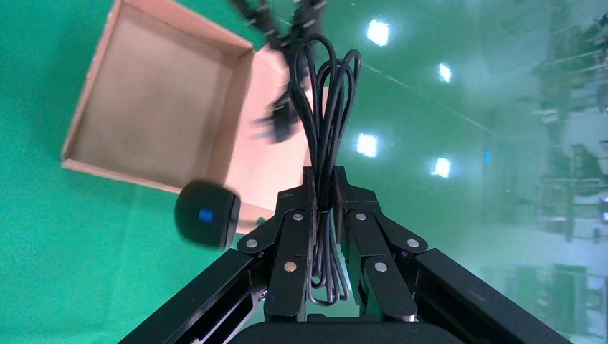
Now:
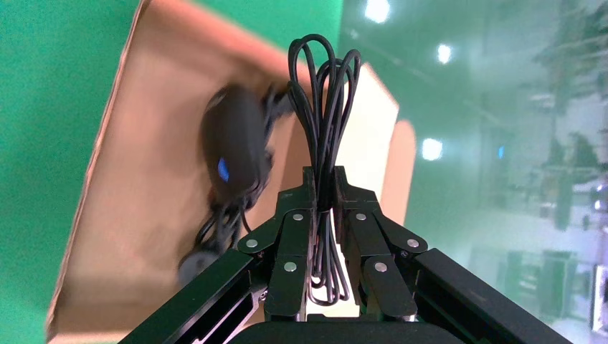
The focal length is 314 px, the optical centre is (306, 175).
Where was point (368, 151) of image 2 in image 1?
hidden
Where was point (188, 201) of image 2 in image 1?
[167, 118]
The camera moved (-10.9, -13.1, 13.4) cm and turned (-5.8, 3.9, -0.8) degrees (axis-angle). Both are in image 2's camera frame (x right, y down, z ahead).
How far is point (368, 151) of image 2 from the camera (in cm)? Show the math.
Match in image 1: hidden, so can't triangulate
Estimated depth ≈ 35.4 cm
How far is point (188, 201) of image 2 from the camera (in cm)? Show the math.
Match in image 1: (167, 118)
Lens distortion: small
Without the rotation = (167, 118) rotated by (5.8, -3.9, 0.8) degrees = (138, 80)
Parallax in y = 80 - 201 = -121 px
Pixels from centre = 80 - 175 = -95 px
Depth = (focal length × move down - pixels from centre × move ahead) / parallax = (314 × (-13.1) - (-95) × 13.4) / (-121) = (-4113.4 - (-1273)) / (-121) = -2840.4 / (-121) = 23.5 cm
